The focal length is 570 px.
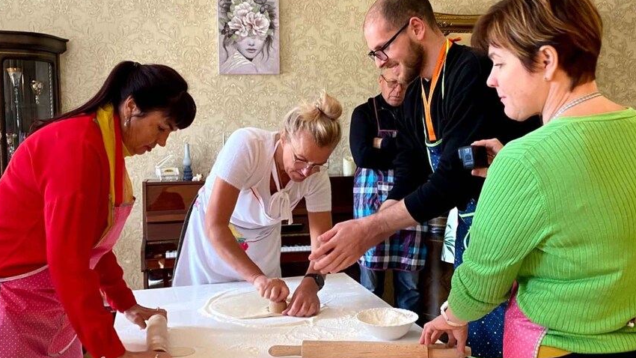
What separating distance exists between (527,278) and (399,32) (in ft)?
3.23

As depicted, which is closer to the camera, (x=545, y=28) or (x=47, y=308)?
(x=545, y=28)

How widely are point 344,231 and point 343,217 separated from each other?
1.92 meters

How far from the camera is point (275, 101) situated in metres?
3.85

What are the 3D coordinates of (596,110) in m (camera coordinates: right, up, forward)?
(0.51, 0.12, 1.05)

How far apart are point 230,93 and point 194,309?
7.42ft

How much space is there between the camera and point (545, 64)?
3.53 feet

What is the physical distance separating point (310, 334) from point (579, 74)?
0.91m

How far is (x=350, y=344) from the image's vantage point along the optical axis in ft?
4.42

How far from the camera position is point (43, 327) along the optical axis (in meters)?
1.38

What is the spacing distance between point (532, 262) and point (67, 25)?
3.33 metres

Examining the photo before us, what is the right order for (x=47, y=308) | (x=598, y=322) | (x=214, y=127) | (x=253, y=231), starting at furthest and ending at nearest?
1. (x=214, y=127)
2. (x=253, y=231)
3. (x=47, y=308)
4. (x=598, y=322)

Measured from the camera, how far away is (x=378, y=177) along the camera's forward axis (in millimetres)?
3233

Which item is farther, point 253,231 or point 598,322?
point 253,231

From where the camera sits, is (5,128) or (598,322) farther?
(5,128)

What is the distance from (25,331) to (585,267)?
123cm

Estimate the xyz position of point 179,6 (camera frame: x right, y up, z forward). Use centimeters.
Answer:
(-90, 112, 364)

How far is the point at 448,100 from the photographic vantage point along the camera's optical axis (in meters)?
1.77

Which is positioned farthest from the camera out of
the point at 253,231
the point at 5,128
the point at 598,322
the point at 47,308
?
the point at 5,128

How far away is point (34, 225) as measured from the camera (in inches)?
51.2

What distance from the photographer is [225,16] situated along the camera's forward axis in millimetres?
3666

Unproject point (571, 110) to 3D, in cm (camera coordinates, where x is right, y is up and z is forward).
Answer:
(47, 13, 107)

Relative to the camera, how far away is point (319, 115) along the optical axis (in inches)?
76.4
